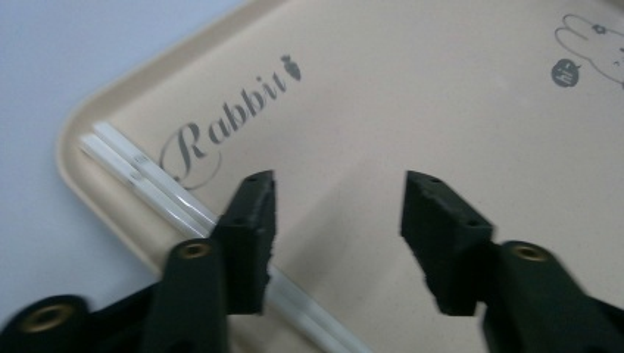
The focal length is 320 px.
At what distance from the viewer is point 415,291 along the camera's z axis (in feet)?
0.49

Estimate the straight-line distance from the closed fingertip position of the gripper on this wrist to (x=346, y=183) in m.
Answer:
0.06

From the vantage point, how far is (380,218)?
0.532 feet

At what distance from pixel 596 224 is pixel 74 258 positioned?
265mm

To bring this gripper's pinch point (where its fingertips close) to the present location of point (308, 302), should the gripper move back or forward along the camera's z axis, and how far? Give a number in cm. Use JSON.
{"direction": "forward", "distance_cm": 2.8}

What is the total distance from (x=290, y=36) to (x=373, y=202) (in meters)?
0.12

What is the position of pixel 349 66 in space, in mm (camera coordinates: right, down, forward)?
(24, -70, 204)

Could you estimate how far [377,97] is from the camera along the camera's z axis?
196 mm

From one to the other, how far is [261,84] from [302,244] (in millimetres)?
98

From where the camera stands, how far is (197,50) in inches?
7.41

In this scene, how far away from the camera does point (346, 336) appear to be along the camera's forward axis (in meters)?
0.14

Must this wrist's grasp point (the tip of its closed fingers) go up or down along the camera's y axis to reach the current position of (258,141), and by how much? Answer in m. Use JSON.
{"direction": "up", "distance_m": 0.026}

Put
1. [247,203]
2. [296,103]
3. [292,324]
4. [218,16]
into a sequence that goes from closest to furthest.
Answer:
[247,203], [292,324], [296,103], [218,16]

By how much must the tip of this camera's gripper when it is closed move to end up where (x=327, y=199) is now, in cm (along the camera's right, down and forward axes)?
(-0.2, 0.4, 5.0)

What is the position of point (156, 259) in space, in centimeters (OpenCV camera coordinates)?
(-6.7, 3.6, 13.7)

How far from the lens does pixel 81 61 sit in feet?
0.60

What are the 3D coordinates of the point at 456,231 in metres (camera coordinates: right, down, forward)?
(0.032, 0.012, 0.071)

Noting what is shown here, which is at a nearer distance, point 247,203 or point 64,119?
point 247,203

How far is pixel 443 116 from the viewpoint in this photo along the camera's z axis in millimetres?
196

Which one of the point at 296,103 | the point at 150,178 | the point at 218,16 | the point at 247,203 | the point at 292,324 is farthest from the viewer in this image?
the point at 218,16

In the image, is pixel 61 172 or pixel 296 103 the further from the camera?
pixel 296 103

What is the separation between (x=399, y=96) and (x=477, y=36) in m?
0.09

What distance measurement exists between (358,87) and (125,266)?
0.16 metres

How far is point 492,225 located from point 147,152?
157mm

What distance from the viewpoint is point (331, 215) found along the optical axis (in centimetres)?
16.0

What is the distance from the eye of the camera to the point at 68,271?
0.14 metres

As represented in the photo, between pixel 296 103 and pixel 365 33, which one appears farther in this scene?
pixel 365 33
